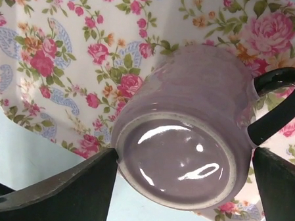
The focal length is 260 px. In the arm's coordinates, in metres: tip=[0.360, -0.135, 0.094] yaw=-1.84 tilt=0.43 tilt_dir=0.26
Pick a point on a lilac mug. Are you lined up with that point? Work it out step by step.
Lilac mug: at (184, 141)
Spot straight below the gripper: (184, 152)
Offset right in the image ≈ 0.002 m
Offset up in the image ≈ 0.014 m
Image right, in the arm's axes = (cos(yaw), sin(yaw)) = (cos(-1.84), sin(-1.84)) = (-0.266, -0.964)
Image up, in the arm's axes = (-sin(yaw), cos(yaw)) = (0.964, -0.266)
Move = offset right × image right + offset up × image up = 0.002 × (-0.266, -0.964) + 0.014 × (0.964, -0.266) = (0.013, -0.006) m
New position = tip + move = (0.360, -0.135) + (0.013, -0.006) = (0.373, -0.141) m
Length of the move = √(0.013² + (-0.006)²) = 0.014 m
Lined up (within 0.02 m)? 0.014 < 0.02, so yes
